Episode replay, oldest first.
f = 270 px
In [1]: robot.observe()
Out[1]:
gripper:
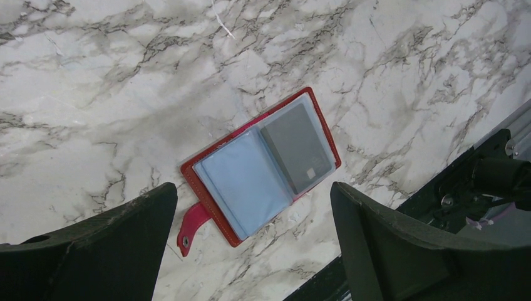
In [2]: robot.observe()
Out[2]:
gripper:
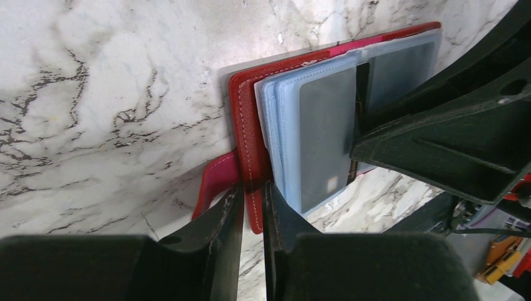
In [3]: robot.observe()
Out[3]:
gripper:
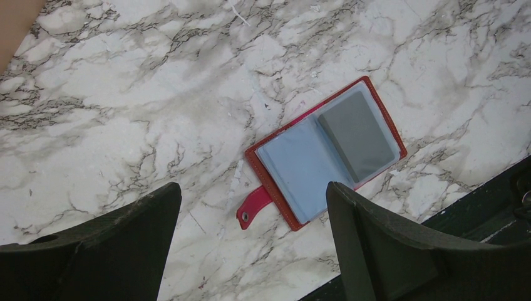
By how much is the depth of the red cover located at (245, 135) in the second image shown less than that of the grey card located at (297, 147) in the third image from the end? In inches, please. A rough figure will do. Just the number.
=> 6
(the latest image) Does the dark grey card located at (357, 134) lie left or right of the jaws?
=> right
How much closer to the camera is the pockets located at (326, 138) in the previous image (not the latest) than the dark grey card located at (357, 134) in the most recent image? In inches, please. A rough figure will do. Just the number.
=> 5
